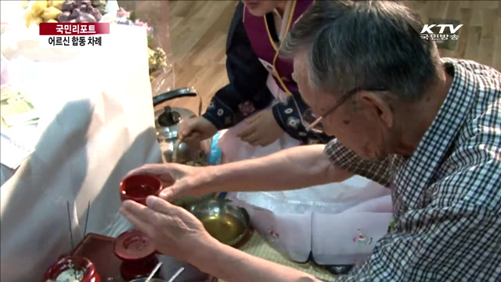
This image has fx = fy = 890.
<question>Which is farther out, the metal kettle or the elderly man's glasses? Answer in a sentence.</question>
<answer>Between the metal kettle and the elderly man's glasses, the one lying at greater depth is the metal kettle.</answer>
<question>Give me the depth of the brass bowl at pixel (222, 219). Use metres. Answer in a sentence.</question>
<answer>The brass bowl at pixel (222, 219) sits 2.20 meters from the camera.</answer>
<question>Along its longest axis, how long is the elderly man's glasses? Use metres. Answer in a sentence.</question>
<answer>Tip to tip, the elderly man's glasses measures about 0.16 meters.</answer>
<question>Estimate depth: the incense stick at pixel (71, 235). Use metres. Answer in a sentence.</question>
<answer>The camera is separated from the incense stick at pixel (71, 235) by 1.84 meters.</answer>
